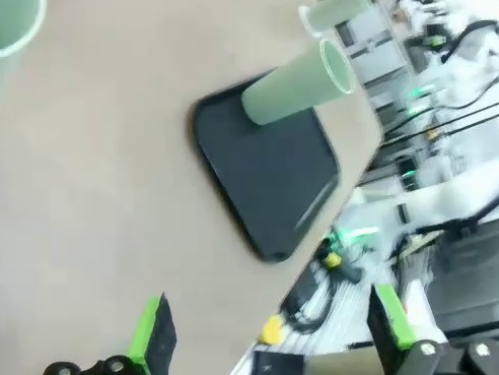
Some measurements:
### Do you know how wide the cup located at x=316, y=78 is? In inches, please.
About 2.8 in

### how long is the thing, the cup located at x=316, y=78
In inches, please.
About 6.9 in

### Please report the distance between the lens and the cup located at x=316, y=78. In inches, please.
About 18.9 in

